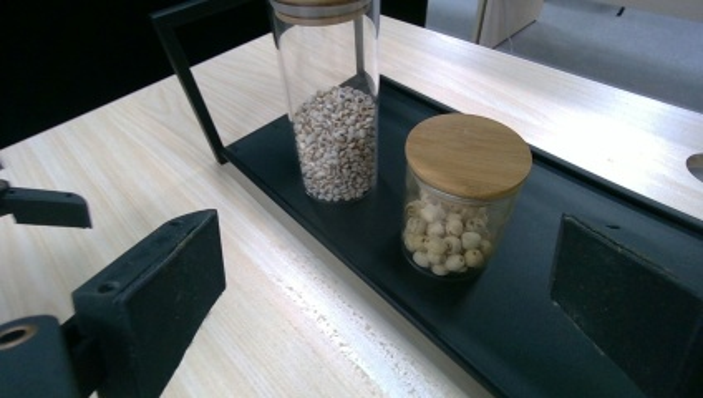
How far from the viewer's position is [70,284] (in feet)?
0.955

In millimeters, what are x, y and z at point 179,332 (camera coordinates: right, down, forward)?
(-34, 27, 72)

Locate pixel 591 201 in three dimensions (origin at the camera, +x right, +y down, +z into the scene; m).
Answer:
(0.209, 0.002, 0.313)

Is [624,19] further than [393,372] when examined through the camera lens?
Yes

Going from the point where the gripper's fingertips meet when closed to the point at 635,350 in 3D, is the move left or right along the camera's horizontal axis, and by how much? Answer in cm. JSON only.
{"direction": "right", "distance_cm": 4.8}

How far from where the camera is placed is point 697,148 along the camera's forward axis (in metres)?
0.359

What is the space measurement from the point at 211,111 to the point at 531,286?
391 mm

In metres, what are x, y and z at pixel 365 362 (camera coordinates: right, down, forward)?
(0.010, 0.109, 0.239)

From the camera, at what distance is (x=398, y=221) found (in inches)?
12.11

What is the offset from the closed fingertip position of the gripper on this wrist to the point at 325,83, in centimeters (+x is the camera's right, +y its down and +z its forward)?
(-2.6, -8.4, 13.0)

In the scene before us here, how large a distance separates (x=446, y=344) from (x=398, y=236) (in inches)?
3.65

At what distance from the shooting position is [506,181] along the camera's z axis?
0.690ft

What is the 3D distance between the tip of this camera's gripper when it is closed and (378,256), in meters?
0.178

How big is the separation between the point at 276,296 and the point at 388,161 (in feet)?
0.550

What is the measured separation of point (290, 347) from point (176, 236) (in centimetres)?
19.7

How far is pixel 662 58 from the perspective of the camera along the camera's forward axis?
162.7 cm

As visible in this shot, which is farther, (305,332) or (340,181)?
(340,181)

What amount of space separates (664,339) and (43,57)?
763 millimetres

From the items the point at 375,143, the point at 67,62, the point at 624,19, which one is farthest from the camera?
the point at 624,19

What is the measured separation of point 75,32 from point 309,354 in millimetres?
635

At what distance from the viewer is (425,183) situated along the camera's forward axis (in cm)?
21.8

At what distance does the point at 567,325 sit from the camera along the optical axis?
0.244m

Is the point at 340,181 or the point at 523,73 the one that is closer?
the point at 340,181

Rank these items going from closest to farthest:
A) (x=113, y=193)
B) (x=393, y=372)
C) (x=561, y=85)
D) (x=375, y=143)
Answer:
(x=393, y=372)
(x=375, y=143)
(x=113, y=193)
(x=561, y=85)

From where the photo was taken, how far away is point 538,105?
0.422m

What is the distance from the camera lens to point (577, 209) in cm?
30.8

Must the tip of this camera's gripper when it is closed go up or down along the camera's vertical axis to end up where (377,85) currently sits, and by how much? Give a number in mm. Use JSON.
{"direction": "up", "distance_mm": 90}
